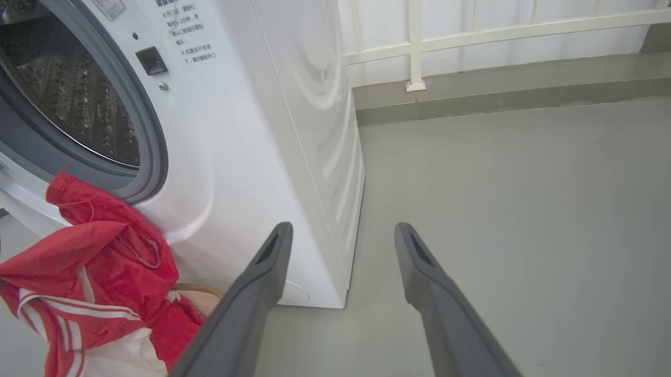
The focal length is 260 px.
| distance from camera to the point at x=289, y=17 | 10.5 inches |
| farther-by the white railing located at x=414, y=47 vs the point at x=99, y=121 | 13.2 inches |
| the white railing located at x=414, y=47–the point at x=109, y=122 distance | 33.2 inches |
| depth of the point at x=625, y=187 | 20.1 inches |
